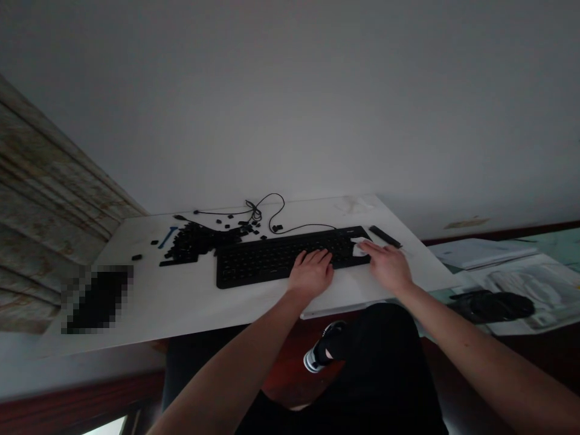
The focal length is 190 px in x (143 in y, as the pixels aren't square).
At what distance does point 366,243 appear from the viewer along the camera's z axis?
46.5cm

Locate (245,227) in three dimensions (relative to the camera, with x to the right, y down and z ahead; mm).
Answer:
(-136, 43, 584)

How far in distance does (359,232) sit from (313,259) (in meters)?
0.18

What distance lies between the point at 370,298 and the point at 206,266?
398 millimetres

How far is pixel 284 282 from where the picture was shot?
44.7 cm

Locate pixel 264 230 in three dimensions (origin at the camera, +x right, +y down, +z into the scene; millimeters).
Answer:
(-79, 52, 576)

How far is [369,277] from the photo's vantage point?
1.423ft

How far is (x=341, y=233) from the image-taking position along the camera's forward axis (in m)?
0.54

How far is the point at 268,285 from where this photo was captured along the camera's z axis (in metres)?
0.44

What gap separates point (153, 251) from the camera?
20.41 inches

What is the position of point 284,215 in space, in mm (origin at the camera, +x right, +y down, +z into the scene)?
(-17, -7, 626)

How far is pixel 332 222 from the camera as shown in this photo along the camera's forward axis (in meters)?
0.59

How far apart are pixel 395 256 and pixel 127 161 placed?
916mm

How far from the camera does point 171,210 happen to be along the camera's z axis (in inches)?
25.03

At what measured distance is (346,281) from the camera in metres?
0.44

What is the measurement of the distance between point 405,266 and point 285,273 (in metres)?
0.26
